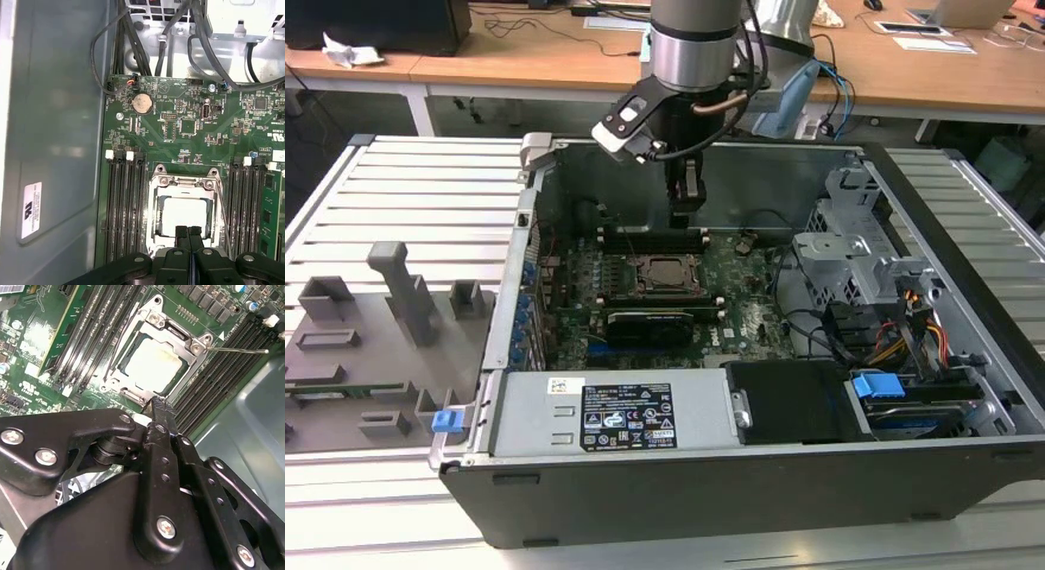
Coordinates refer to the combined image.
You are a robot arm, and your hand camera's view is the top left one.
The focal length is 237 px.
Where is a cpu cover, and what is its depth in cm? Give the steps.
Position in the image: (186, 183)
Endpoints: (147, 209), (223, 204)
Apparent size = sqrt((223 - 147)**2 + (209 - 204)**2) = 76 px
True size ~ 7.8 cm
Depth = focal length * true size / apparent size = 237 * 7.8 / 76 = 24.3 cm
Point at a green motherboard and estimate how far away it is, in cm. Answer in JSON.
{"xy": [188, 127], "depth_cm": 24.6}
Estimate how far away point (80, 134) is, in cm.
19.9
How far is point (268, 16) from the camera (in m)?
0.164
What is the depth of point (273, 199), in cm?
21.8
